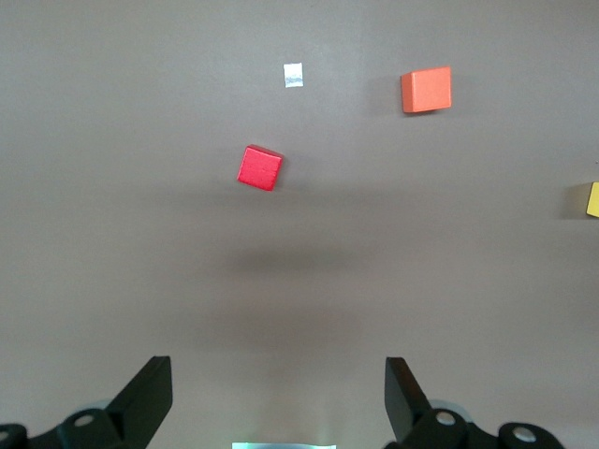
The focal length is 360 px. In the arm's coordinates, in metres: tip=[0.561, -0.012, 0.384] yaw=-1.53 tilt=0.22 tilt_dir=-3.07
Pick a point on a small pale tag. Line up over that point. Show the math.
Small pale tag: at (293, 75)
Where the gripper would land: (293, 189)
Error right in the image ≈ 0.004 m
Error up in the image ≈ 0.157 m
Image right, in the arm's axes = (cos(yaw), sin(yaw)) = (cos(-1.53), sin(-1.53)) = (0.041, -0.999)
Image up, in the arm's axes = (-sin(yaw), cos(yaw)) = (0.999, 0.041)
Move = error right * image right + error up * image up = 0.004 * (0.041, -0.999) + 0.157 * (0.999, 0.041) = (0.157, 0.002) m
Target = tip + move = (0.561, -0.012) + (0.157, 0.002) = (0.718, -0.010) m
Length of the move = sqrt(0.157^2 + 0.002^2) = 0.157 m
Lined up before moving (within 0.02 m)? 0.157 >= 0.02, so no
